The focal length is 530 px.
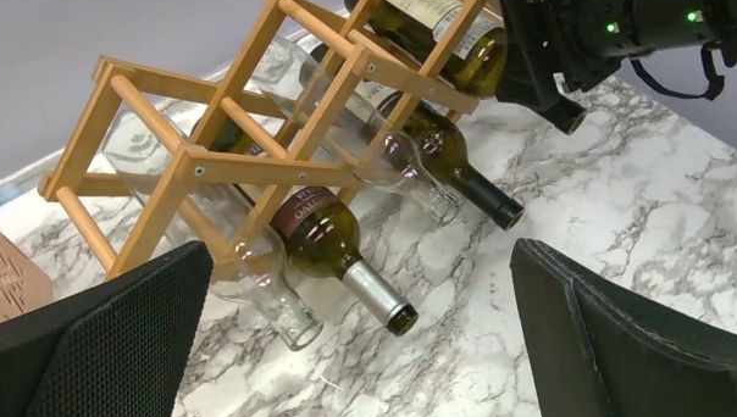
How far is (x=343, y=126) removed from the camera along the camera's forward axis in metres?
0.458

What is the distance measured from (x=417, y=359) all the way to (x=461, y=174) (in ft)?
0.596

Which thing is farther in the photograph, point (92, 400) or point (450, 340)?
point (450, 340)

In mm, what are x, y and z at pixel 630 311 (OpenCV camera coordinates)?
(46, 18, 92)

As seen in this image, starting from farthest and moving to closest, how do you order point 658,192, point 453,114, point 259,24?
point 658,192
point 453,114
point 259,24

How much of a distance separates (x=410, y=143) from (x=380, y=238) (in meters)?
0.158

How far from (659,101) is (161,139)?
0.656 m

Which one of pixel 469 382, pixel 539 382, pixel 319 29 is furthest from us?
pixel 469 382

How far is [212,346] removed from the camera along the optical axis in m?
0.514

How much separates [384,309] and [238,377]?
164 millimetres

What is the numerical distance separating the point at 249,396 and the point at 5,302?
8.56 inches

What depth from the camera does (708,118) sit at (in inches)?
27.85

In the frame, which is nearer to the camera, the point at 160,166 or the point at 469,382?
the point at 160,166

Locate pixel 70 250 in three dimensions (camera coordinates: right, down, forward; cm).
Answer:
(-31.8, 4.4, 57.4)

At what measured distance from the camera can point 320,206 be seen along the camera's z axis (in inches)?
18.52

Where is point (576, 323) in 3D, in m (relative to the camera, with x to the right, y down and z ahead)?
(0.041, 0.023, 0.103)

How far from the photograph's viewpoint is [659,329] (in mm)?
83

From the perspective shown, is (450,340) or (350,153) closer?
(350,153)

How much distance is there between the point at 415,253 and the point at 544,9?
282mm

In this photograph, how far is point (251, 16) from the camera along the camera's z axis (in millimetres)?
720

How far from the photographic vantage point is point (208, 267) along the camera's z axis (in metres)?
0.150

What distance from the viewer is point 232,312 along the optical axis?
53.3 cm

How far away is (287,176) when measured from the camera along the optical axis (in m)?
0.420
